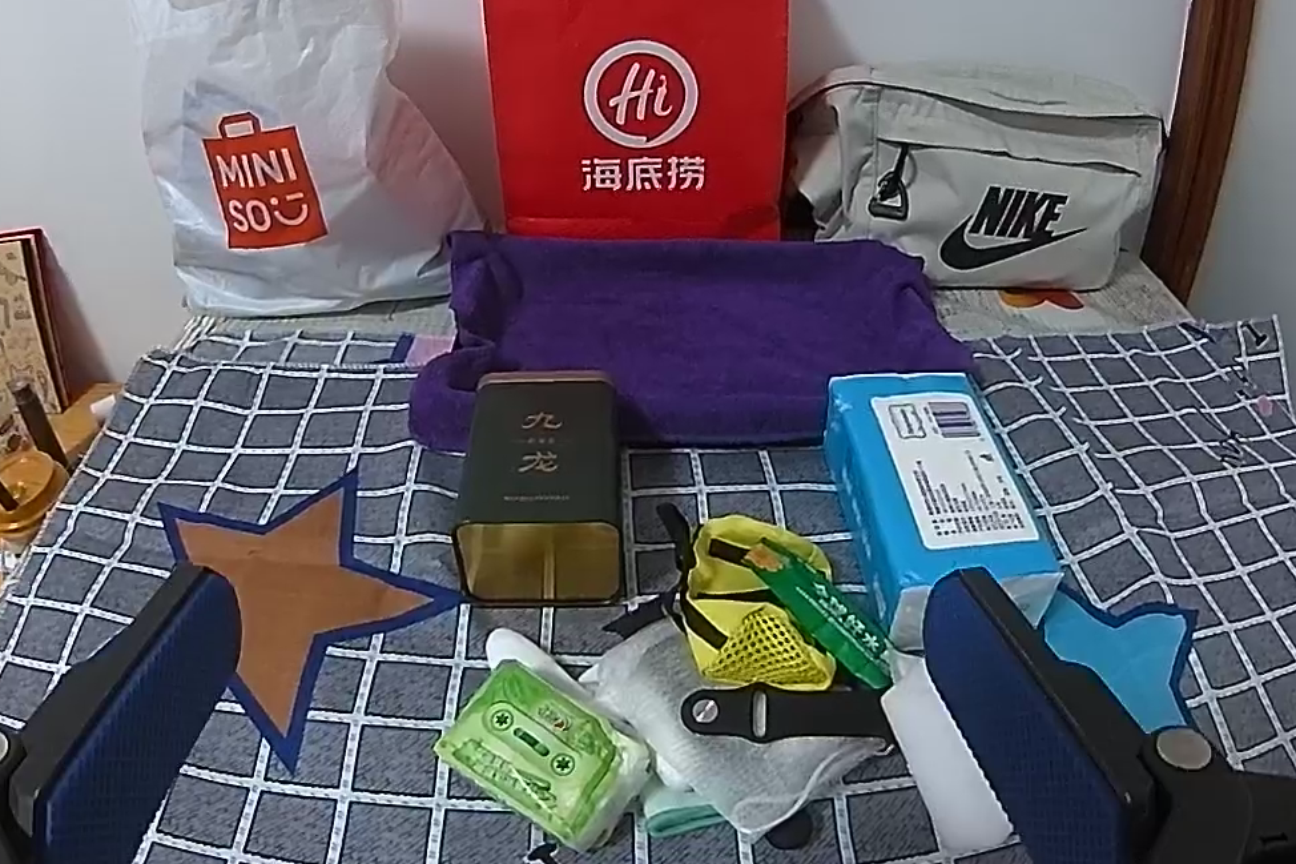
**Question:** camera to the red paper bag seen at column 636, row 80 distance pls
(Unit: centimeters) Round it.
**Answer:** 59 centimeters.

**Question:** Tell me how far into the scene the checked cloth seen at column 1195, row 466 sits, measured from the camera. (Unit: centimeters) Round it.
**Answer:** 44 centimeters.

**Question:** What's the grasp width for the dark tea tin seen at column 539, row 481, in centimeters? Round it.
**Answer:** 8 centimeters.

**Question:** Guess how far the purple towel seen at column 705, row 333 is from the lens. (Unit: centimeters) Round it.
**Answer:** 60 centimeters.

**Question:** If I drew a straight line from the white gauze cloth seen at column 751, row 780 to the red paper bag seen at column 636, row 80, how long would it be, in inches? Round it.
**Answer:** 19 inches.

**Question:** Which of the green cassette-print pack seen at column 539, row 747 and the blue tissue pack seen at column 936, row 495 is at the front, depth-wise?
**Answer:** The green cassette-print pack.

